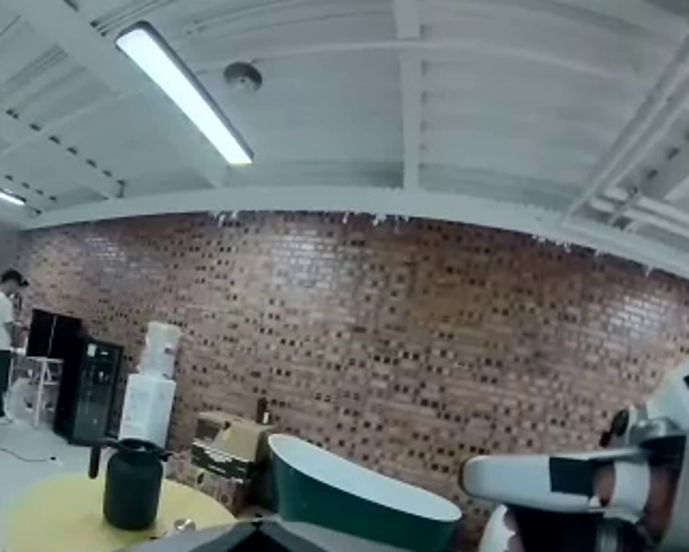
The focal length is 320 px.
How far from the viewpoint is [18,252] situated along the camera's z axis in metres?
3.531

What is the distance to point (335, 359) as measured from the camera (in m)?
2.345

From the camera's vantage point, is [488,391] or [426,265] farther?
[426,265]

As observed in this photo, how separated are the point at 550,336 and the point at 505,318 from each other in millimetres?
355

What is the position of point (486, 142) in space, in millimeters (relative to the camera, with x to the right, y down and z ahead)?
(1013, -969, 2370)

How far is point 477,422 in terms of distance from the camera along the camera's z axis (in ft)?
6.826

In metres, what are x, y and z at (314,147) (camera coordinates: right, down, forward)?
(-0.219, -1.071, 2.750)

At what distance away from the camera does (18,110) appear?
79.42 inches

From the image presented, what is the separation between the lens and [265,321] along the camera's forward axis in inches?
99.42

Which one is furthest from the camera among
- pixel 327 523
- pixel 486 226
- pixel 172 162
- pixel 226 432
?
pixel 172 162

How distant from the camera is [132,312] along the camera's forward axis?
9.111 feet

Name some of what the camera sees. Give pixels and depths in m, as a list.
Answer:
- teapot [134, 484]: 0.496 m

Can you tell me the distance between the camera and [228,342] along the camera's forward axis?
2518mm

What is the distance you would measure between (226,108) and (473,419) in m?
2.853

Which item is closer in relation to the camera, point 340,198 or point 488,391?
point 488,391

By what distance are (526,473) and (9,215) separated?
6080mm

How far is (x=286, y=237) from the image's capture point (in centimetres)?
273.3

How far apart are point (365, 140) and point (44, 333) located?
341.0 cm
